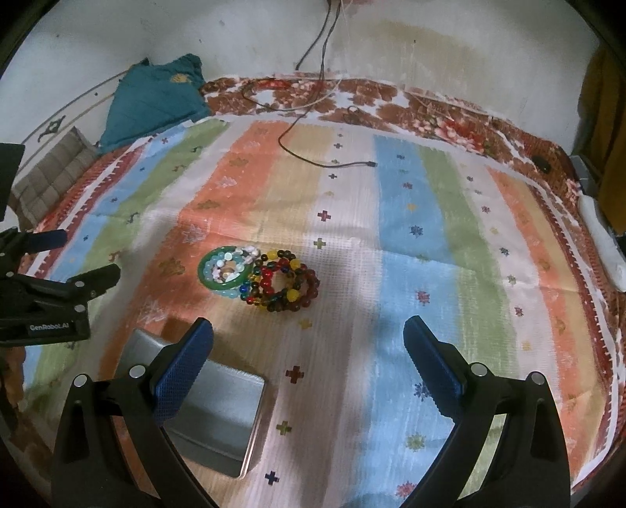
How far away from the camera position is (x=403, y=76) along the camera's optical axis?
0.656 meters

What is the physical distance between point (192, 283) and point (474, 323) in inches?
14.42

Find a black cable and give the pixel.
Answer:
(324, 166)

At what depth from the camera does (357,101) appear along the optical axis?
0.642 metres

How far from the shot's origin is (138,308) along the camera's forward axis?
240 millimetres

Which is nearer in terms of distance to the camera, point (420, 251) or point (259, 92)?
point (420, 251)

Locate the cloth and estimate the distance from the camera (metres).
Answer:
[411, 250], 0.314 metres

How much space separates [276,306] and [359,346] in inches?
3.90

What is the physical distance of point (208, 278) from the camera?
28.3 cm

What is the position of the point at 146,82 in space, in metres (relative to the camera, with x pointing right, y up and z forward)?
(-0.644, 0.674, 0.580)

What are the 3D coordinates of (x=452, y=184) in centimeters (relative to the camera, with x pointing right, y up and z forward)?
(29.8, 15.2, 43.6)

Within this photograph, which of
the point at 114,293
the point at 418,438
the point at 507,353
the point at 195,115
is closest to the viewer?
the point at 418,438

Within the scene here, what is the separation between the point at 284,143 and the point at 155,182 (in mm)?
291

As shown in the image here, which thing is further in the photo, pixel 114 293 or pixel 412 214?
pixel 412 214

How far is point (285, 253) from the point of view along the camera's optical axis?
297mm

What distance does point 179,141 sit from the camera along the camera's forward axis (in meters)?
0.507

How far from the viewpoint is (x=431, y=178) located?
0.436 meters

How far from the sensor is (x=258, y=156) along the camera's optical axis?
17.70 inches

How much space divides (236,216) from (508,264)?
0.455 metres
